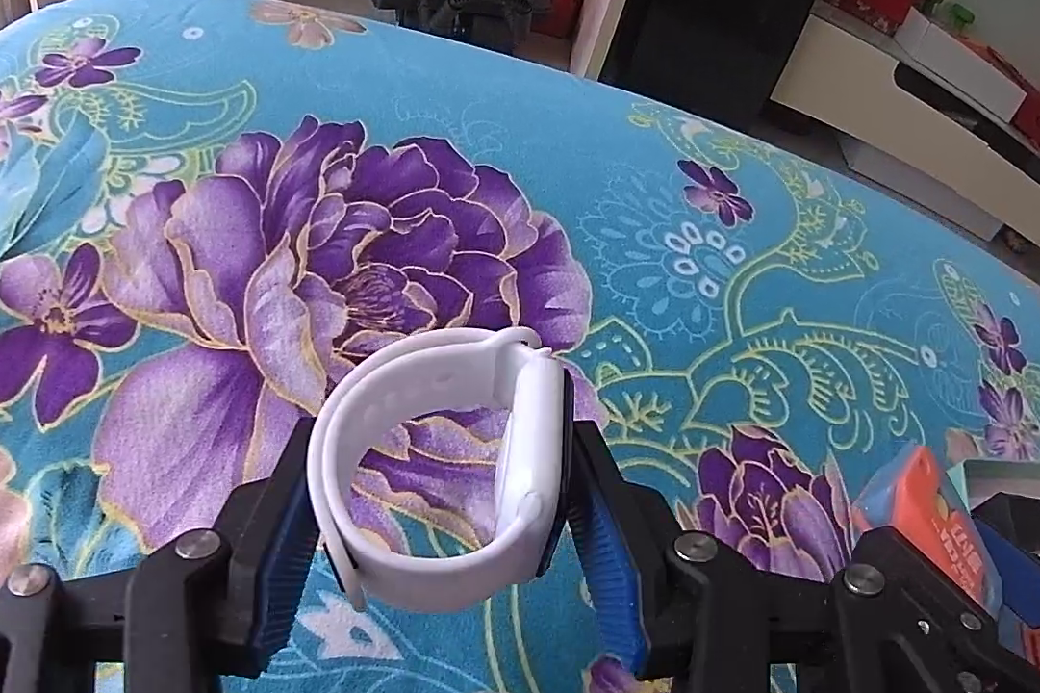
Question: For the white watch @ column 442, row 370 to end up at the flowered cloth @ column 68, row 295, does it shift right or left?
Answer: Left.

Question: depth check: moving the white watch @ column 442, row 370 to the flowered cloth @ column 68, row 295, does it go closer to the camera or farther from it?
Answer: Farther.

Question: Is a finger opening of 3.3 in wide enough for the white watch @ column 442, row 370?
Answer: Yes.

